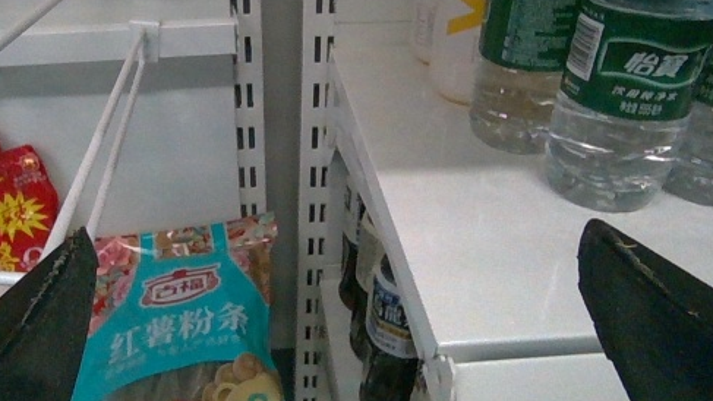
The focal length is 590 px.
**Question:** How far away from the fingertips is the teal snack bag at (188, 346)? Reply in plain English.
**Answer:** The gap from the gripper tips to the teal snack bag at (188, 346) is around 17 inches.

